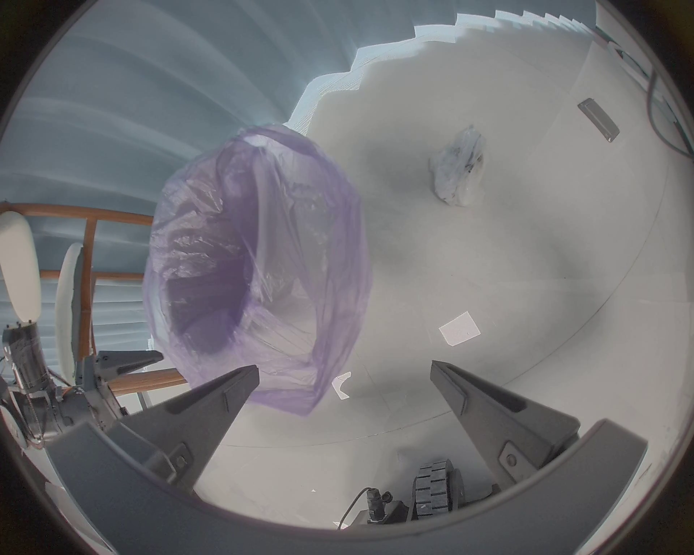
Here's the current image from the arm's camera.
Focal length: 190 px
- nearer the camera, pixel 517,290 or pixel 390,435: pixel 517,290
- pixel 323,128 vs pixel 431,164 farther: pixel 323,128
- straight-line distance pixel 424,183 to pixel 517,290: 24.0 centimetres
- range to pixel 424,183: 29.9 centimetres
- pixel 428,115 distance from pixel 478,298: 37.3 centimetres
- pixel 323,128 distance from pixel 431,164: 29.3 centimetres
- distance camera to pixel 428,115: 29.3 centimetres
